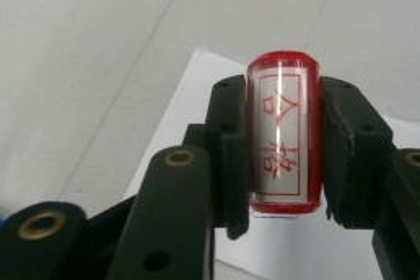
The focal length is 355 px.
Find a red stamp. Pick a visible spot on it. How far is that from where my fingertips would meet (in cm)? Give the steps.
Where the fingertips would meet: pixel (273, 125), depth ≈ 10.8 cm
Red stamp: pixel (283, 141), depth ≈ 10.1 cm
Forward = object depth - fingertip depth = 10.1 - 10.8 = -0.7 cm
Right of the fingertips ≈ 0.3 cm
Down from the fingertips ≈ 0.5 cm
Total distance = √(forward² + right² + down²) = √((-0.7)² + 0.3² + 0.5²) = 0.9 cm
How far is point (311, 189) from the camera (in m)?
0.102
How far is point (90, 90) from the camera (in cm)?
20.8
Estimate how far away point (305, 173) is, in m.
0.101
